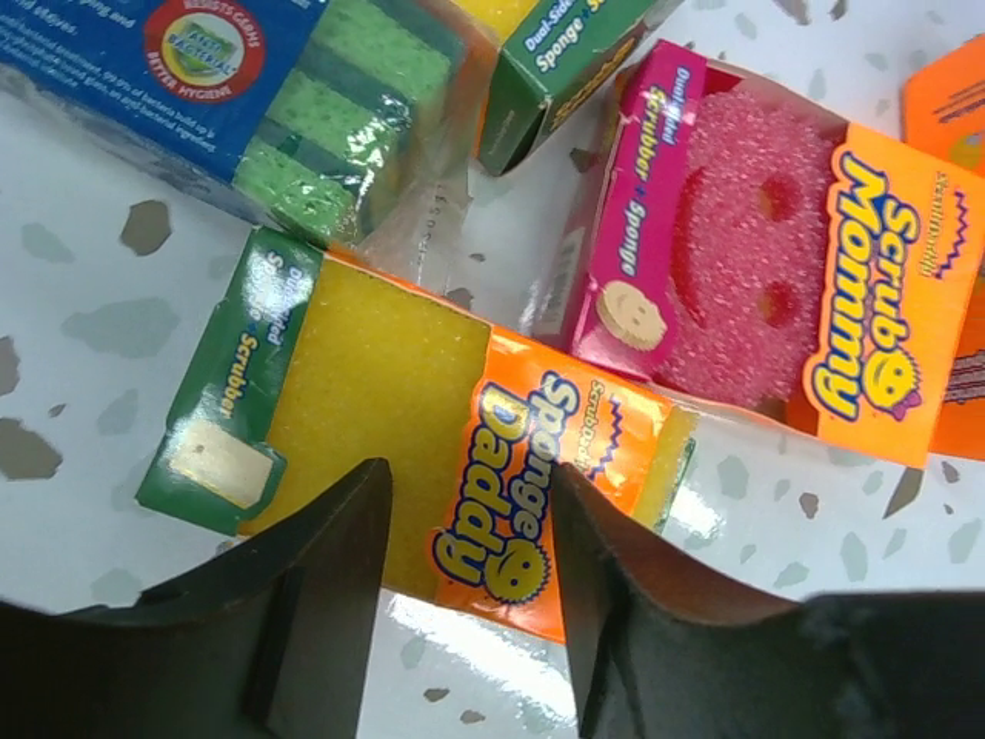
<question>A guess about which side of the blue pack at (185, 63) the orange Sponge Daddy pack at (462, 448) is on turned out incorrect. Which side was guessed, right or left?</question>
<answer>left</answer>
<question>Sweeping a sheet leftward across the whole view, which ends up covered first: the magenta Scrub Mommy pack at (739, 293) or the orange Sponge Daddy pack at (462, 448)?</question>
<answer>the magenta Scrub Mommy pack</answer>
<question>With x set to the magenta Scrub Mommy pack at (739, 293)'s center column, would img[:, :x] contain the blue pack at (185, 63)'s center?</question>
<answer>yes</answer>
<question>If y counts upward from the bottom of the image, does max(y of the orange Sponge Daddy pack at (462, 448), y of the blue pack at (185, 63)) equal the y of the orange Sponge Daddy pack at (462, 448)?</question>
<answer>no</answer>
